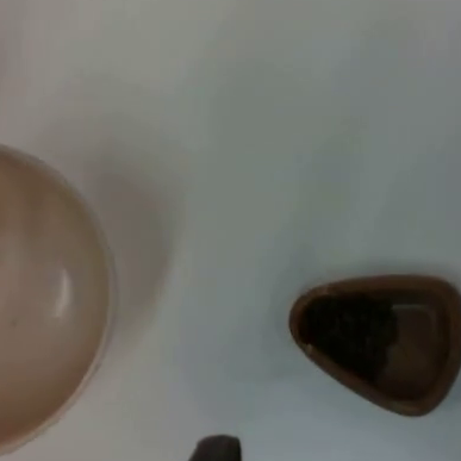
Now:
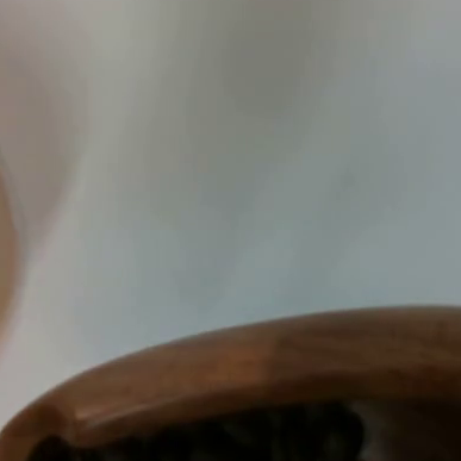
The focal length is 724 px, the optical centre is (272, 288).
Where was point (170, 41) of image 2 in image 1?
[233, 138]
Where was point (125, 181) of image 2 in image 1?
[210, 247]
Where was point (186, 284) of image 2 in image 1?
[266, 320]
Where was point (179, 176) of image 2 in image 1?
[250, 236]
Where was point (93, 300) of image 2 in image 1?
[195, 344]
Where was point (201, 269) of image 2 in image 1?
[277, 307]
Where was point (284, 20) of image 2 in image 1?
[317, 104]
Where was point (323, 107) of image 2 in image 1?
[358, 162]
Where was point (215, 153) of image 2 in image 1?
[276, 213]
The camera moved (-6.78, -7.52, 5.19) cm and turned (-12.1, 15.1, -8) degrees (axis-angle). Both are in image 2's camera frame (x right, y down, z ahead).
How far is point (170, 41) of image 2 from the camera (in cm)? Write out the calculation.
In image 1: (233, 138)
Lens distortion: small
Corrected for the turn = (233, 138) rotated by (12.1, -15.1, 8) degrees = (60, -63)
Parallax in x = 60 - 170 = -110 px
Pixels from centre = 60 - 272 = -212 px
Depth = (focal length * move right - pixels from centre * move ahead) / parallax = (724 * (-6.78) - (-212) * 5.19) / (-110) = (-4908.72 - (-1100.28)) / (-110) = -3808.44 / (-110) = 34.6 cm
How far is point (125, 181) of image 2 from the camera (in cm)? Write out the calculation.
In image 1: (210, 247)
Lens distortion: small
Corrected for the turn = (210, 247) rotated by (12.1, -15.1, 8) degrees = (21, 58)
Parallax in y = 58 - 181 = -123 px
Pixels from centre = 58 - 288 = -230 px
Depth = (focal length * move down - pixels from centre * move ahead) / parallax = (724 * (-7.52) - (-230) * 5.19) / (-123) = (-5444.48 - (-1193.7)) / (-123) = -4250.78 / (-123) = 34.6 cm
